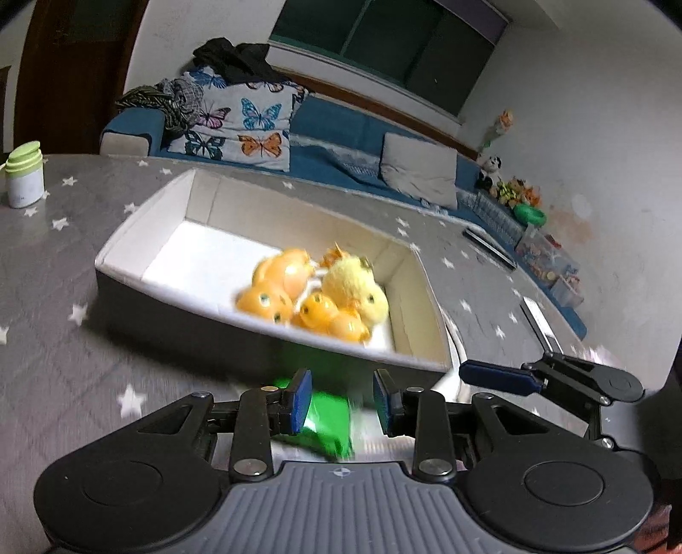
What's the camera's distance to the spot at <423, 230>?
63.2 centimetres

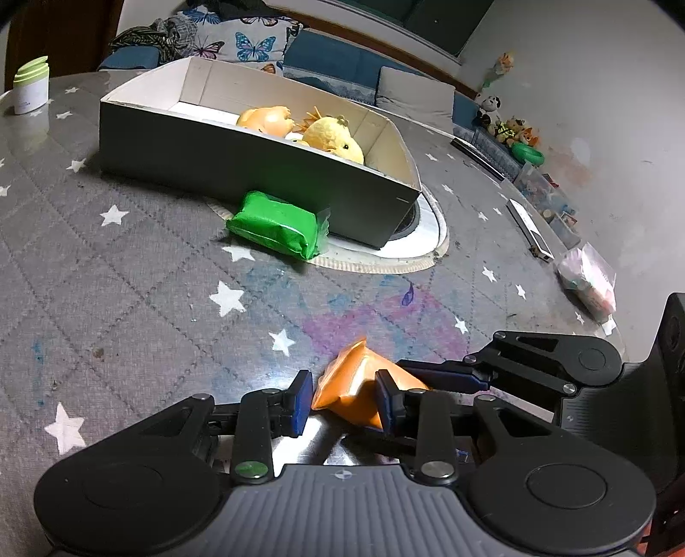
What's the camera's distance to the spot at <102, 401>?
12.2 centimetres

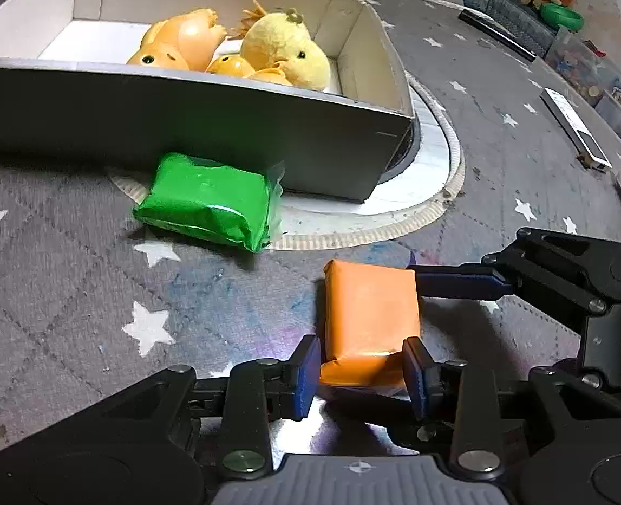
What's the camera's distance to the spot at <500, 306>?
23.3 centimetres

